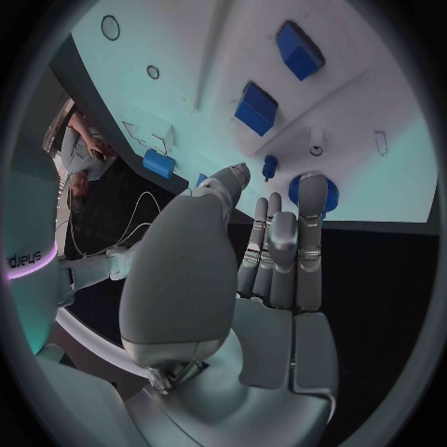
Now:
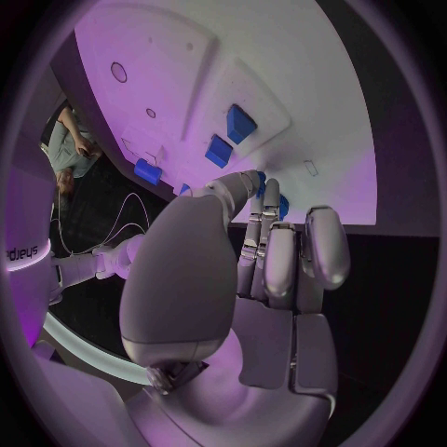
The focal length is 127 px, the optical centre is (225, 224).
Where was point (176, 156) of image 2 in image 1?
[190, 138]
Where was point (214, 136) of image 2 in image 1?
[249, 85]
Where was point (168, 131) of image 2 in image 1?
[177, 96]
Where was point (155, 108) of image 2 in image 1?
[159, 63]
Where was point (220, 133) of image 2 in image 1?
[258, 79]
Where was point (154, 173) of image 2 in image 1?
[165, 164]
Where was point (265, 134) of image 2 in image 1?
[334, 79]
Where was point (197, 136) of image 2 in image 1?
[221, 92]
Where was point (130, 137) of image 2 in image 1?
[132, 118]
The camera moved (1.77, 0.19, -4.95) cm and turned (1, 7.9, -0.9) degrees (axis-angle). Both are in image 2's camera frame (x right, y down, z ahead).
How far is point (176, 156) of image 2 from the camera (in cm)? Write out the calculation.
Same point in image 1: (190, 138)
Lens distortion: too large to triangulate
Depth by eye ≈ 18.9 cm
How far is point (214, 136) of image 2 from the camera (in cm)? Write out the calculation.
Same point in image 1: (249, 85)
Lens distortion: too large to triangulate
Depth by eye ≈ 10.8 cm
